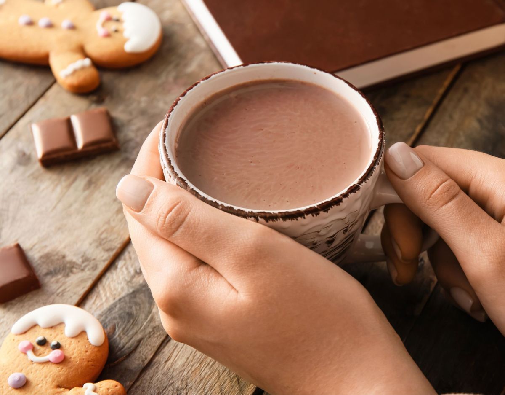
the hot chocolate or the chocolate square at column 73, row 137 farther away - the chocolate square
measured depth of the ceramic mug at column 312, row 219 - 28.7 cm
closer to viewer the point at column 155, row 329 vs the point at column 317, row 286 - the point at column 317, row 286
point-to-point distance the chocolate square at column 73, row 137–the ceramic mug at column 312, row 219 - 17.7 cm
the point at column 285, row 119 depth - 32.9 cm
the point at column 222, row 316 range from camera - 29.0 cm
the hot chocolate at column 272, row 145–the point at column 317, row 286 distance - 6.1 cm
